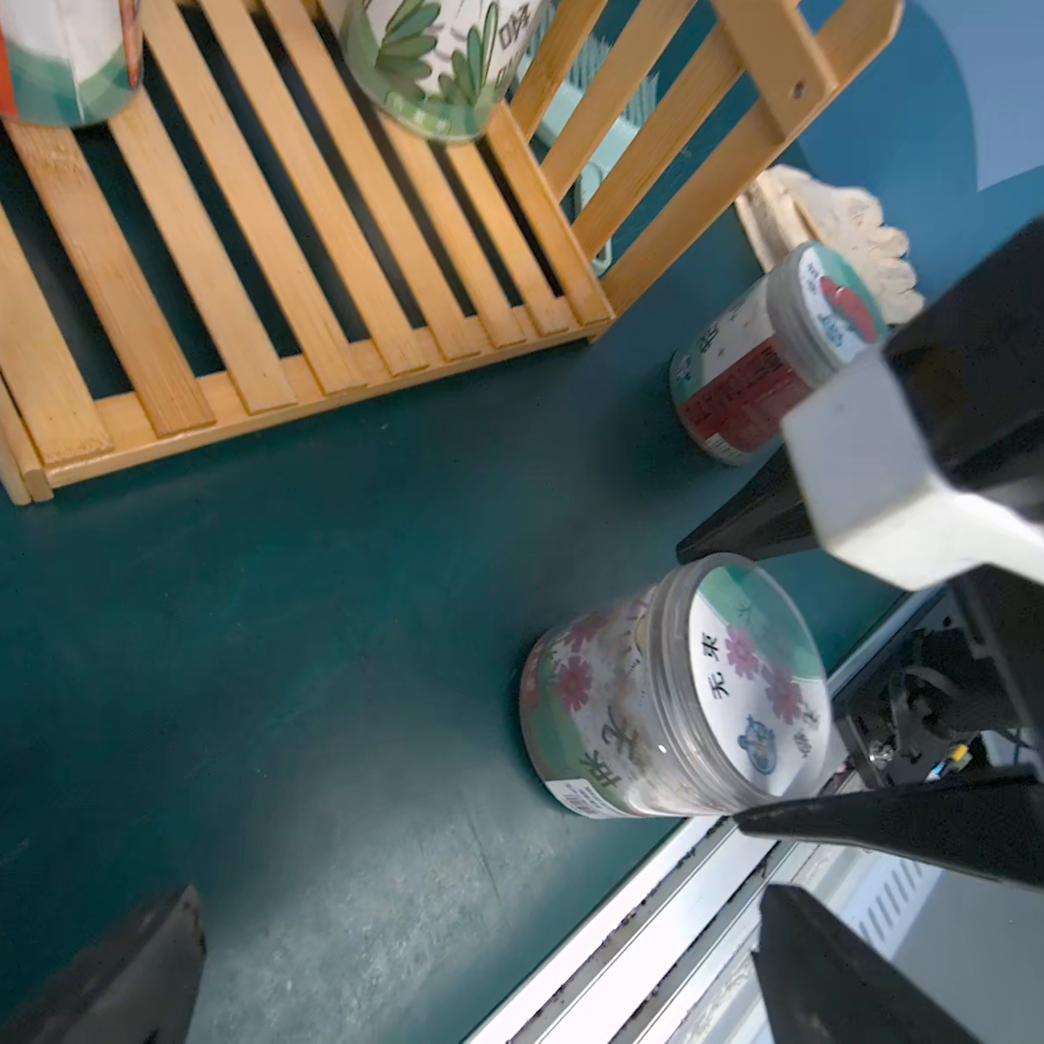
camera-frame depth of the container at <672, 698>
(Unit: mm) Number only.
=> 176
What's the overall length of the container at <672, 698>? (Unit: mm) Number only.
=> 111
